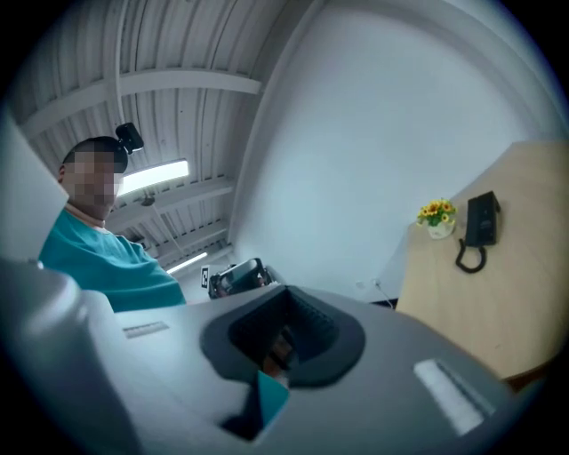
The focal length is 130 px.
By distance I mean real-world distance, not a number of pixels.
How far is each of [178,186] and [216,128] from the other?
104.8 centimetres

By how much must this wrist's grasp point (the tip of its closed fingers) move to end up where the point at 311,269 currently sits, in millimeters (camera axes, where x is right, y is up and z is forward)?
(363, -551, 1618)

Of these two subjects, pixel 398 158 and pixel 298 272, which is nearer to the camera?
pixel 398 158

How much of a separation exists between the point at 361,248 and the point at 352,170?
67.3 cm

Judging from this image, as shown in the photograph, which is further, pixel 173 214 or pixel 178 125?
pixel 173 214

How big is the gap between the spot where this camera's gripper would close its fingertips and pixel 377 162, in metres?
1.027

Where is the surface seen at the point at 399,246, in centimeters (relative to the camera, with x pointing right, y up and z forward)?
(87.7, -17.0, 84.0)

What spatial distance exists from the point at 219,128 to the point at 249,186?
90.6 centimetres

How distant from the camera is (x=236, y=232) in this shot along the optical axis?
10.456ft

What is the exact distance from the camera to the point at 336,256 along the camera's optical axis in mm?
1342

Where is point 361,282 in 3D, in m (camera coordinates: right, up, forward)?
(0.784, -0.593, 1.211)

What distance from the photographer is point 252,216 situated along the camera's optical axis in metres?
2.296

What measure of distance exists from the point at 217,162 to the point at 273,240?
1.490 m

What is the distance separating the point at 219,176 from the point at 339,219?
6.502ft

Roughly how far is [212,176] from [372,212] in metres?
2.228

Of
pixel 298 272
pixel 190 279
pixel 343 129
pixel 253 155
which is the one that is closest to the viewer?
pixel 343 129

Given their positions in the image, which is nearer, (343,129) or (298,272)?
(343,129)

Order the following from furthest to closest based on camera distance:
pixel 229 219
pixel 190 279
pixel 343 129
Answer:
pixel 190 279 → pixel 229 219 → pixel 343 129

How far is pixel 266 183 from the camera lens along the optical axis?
168.5 centimetres

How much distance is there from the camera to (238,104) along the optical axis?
1210 mm

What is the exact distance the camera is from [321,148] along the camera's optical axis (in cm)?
100.7

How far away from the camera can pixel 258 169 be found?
1.674m

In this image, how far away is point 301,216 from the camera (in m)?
1.483

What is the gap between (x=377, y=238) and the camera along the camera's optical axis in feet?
3.151

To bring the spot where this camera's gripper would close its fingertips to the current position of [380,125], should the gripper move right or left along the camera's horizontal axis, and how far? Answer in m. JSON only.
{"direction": "right", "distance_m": 0.620}

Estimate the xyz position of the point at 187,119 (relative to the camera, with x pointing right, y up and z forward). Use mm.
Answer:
(-1033, 1111, 1015)

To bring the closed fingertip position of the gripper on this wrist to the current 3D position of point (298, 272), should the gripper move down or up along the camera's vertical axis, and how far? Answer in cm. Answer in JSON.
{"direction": "down", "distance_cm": 67.6}
